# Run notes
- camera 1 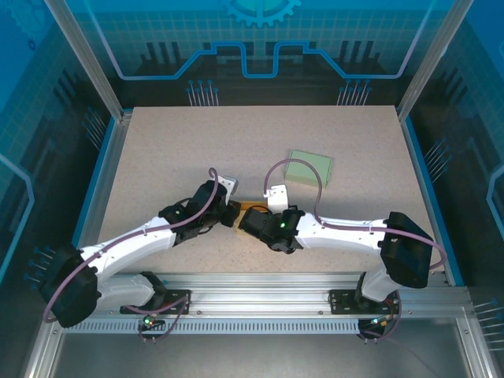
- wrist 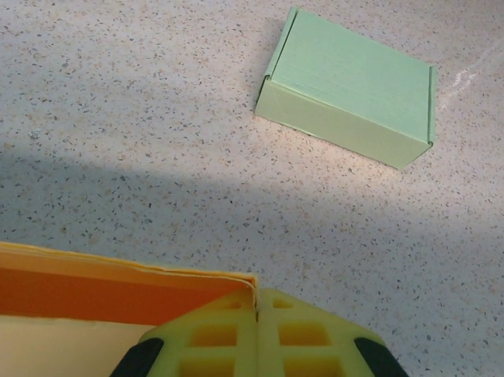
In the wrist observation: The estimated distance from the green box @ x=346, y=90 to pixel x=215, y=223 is 15.5 cm.
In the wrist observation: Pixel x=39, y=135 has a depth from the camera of 22.6 cm.
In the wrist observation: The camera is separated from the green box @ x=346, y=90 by 25.8 cm.
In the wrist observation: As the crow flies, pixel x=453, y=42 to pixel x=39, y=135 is 48.0 cm.
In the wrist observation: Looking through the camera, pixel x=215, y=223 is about 22.9 cm away.
